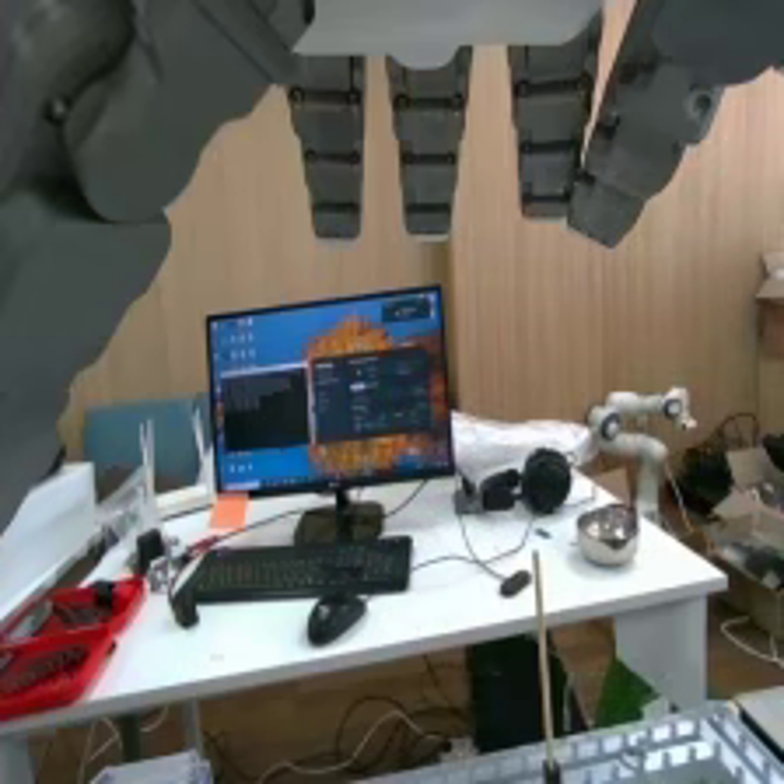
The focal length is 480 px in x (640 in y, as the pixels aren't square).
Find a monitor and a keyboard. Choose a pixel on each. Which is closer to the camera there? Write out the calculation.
Monitor: at (337, 397), depth ≈ 109.2 cm
Keyboard: at (379, 565), depth ≈ 91.7 cm
Compare the depths: 91.7 < 109.2
Closer: keyboard
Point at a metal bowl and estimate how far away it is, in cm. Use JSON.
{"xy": [607, 533], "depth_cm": 85.9}
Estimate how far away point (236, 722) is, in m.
1.768
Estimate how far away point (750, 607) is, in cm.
202.3
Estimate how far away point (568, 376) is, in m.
2.776
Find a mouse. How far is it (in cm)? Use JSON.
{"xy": [334, 617], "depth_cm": 75.8}
